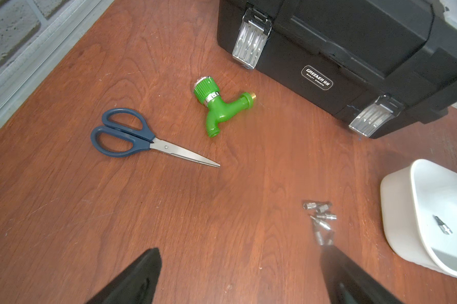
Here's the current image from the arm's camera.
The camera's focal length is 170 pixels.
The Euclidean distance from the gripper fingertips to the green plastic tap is 211 millimeters.
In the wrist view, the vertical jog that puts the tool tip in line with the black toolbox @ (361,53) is 99 millimeters up.
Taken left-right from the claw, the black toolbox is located 176 millimeters to the right.
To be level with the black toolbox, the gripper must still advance 228 millimeters.
